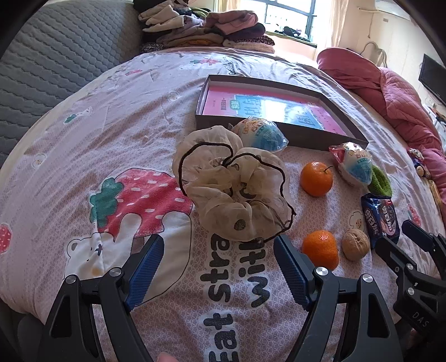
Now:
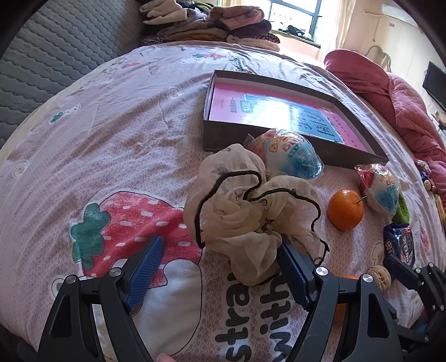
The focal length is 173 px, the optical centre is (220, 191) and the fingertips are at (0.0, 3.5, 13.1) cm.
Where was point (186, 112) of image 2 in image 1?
[184, 111]
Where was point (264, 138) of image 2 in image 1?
[240, 124]
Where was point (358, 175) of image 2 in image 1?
[332, 154]
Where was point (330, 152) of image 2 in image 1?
[305, 136]
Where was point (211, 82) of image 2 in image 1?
[205, 85]
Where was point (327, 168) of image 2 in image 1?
[303, 150]
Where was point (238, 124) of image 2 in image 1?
[225, 116]
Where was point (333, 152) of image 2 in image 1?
[307, 135]
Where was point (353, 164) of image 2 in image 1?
[329, 145]
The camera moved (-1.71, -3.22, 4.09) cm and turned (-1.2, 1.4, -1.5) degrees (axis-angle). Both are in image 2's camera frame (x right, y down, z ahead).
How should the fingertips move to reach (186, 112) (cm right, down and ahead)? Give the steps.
Match in image 1: (184, 111)
Lens distortion: small
With the camera's turn undone = (184, 111) rotated by (1.2, -1.4, 1.5) degrees = (181, 105)
Parallax in y = 105 − 112 = -7 px, too small to triangulate
Depth ≈ 22.5 cm
Right of the camera ≈ -4.8 cm
Down from the camera ≈ -11.2 cm
Offset = (right, down, depth) − fingertips = (-4.8, -11.2, 22.5) − (0.0, 3.5, 13.1) = (-4.8, -14.7, 9.4) cm
Between the fingers? no
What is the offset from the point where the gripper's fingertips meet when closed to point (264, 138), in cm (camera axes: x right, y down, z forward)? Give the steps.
Match in image 1: (240, 124)
Lens distortion: too large to triangulate
Depth ≈ 13.8 cm
Right of the camera ≈ 3.8 cm
Down from the camera ≈ -4.5 cm
Offset = (right, down, depth) − fingertips = (3.8, -4.5, 13.8) − (0.0, 3.5, 13.1) = (3.8, -8.0, 0.7) cm
Between the fingers? no
